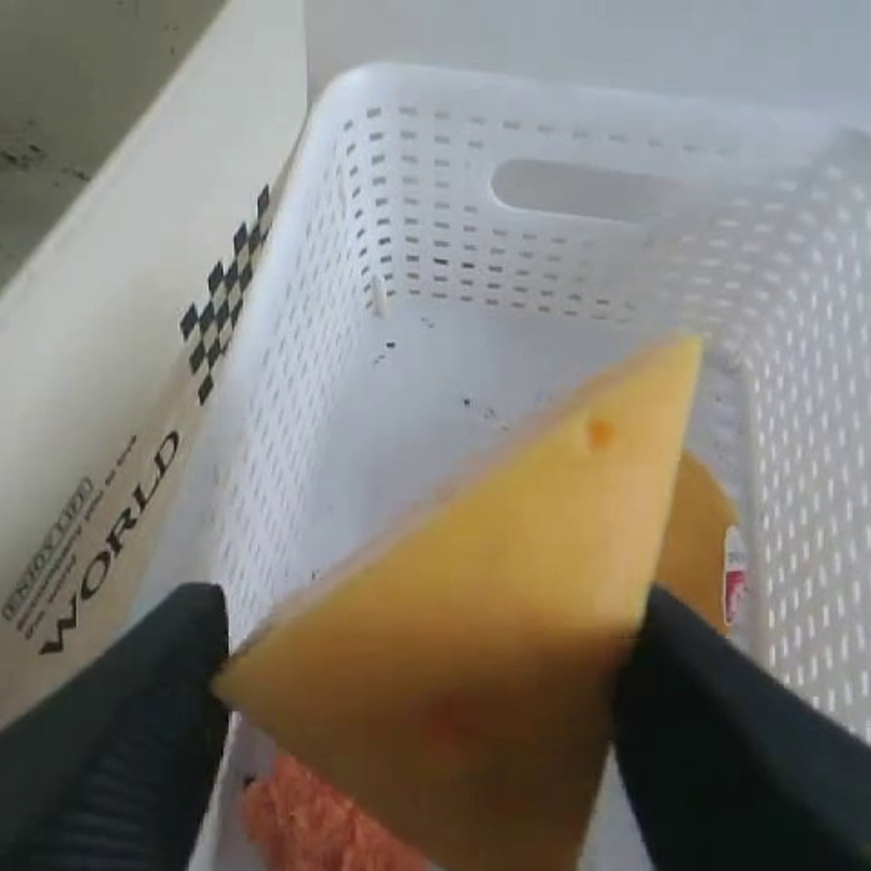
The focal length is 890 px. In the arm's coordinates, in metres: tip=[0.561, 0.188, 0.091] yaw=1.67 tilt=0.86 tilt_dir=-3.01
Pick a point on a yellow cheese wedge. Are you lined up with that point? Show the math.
Yellow cheese wedge: pixel (494, 616)
Going straight down, the gripper lands at: (429, 651)
Error right in the image ≈ 0.008 m
Error up in the image ≈ -0.001 m
Image right, in the arm's axes = (cos(yaw), sin(yaw)) = (cos(1.67), sin(1.67)) = (-0.099, 0.995)
Image up, in the arm's axes = (-sin(yaw), cos(yaw)) = (-0.995, -0.099)
Move = error right × image right + error up × image up = 0.008 × (-0.099, 0.995) + (-0.001) × (-0.995, -0.099) = (0.000, 0.008) m
New position = tip + move = (0.561, 0.188) + (0.000, 0.008) = (0.561, 0.196) m
Length of the move = √(0.000² + 0.008²) = 0.008 m
Lined up (within 0.02 m)? 0.008 < 0.02, so yes
